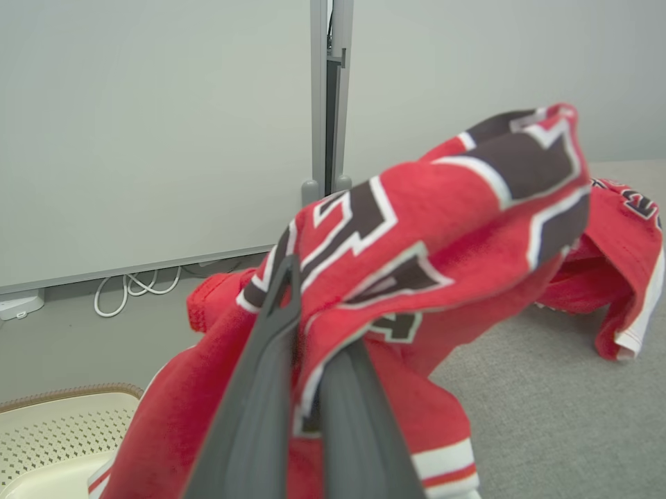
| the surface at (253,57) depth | 57.4 centimetres |
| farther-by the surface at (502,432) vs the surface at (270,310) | 14.0 centimetres |
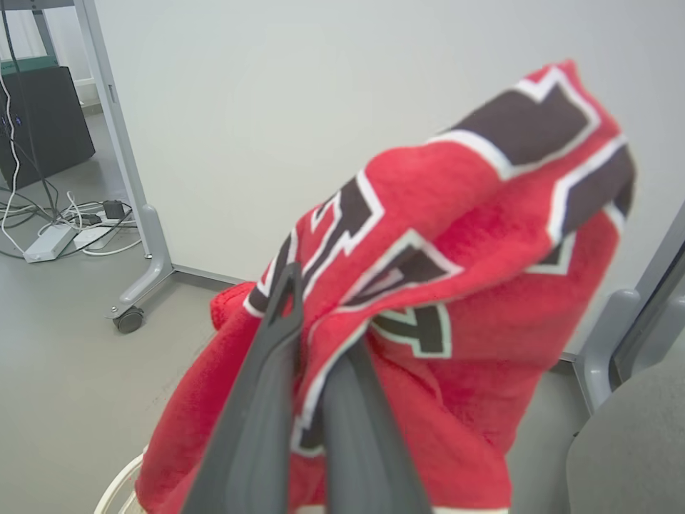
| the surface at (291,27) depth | 49.9 centimetres |
